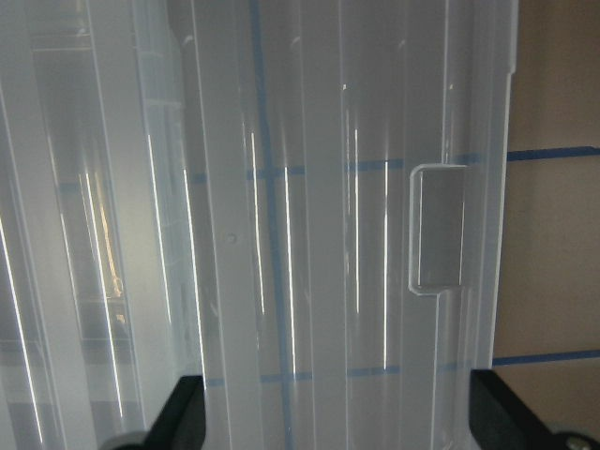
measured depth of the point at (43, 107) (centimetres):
42
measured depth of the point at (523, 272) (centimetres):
49
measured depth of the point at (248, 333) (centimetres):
49
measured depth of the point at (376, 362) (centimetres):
51
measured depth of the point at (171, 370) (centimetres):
48
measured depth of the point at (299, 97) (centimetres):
44
